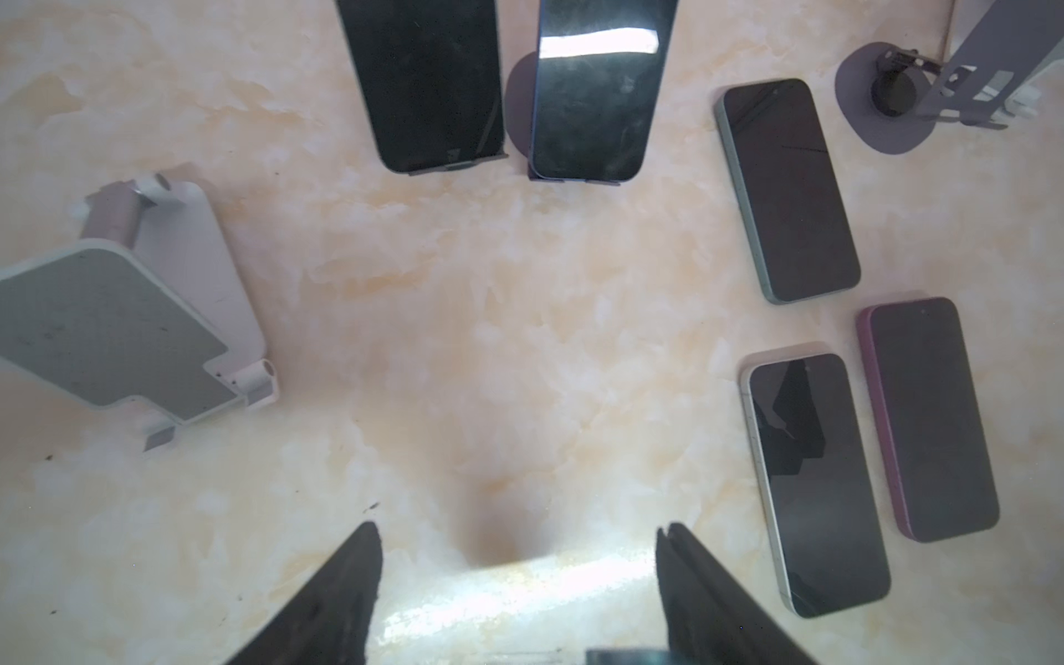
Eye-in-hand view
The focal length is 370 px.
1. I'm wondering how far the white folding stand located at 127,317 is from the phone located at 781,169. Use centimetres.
37
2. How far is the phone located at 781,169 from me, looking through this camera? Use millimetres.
259
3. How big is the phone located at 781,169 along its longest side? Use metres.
0.15
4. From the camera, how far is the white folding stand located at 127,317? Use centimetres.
15
